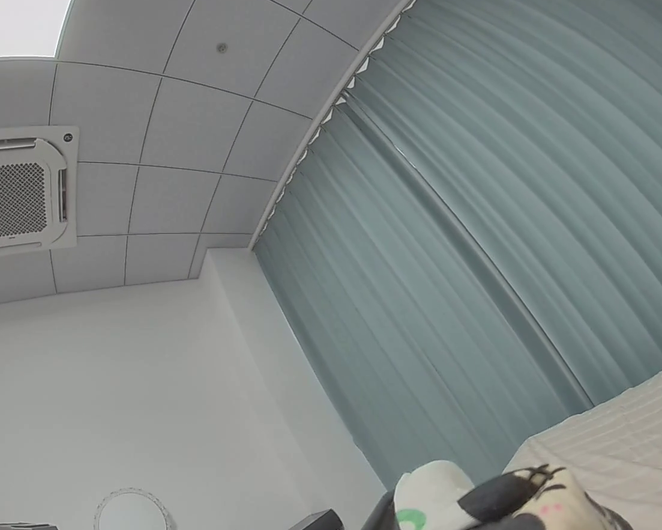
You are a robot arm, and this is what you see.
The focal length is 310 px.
Operator: What's the camera's distance to the spot at pixel (x=306, y=343)?
Robot: 2.56 m
Operator: does the spot at pixel (x=406, y=68) sit closer to the lens than the spot at pixel (x=516, y=306) does
Write 1 for yes and 0 for no.
Robot: 0
Operator: Quick one: depth of the spot at pixel (x=391, y=263)?
Robot: 1.92 m
Operator: Could you check if the spot at pixel (x=581, y=71) is closer to the camera than 0.7 m? Write 1 for yes and 0 for no.
Robot: 0
